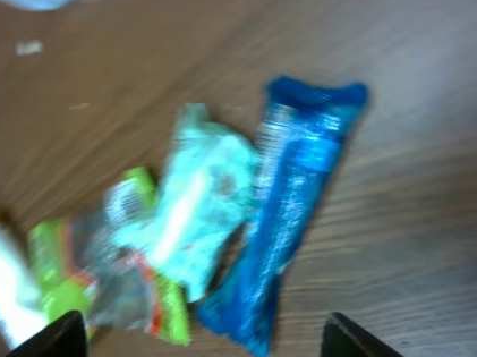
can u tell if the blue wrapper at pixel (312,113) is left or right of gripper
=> Right.
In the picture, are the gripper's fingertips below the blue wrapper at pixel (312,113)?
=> Yes.
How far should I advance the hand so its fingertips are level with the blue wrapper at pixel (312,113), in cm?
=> About 13.3 cm.
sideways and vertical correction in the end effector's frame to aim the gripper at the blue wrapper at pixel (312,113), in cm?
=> 6.1 cm right; 2.8 cm up.
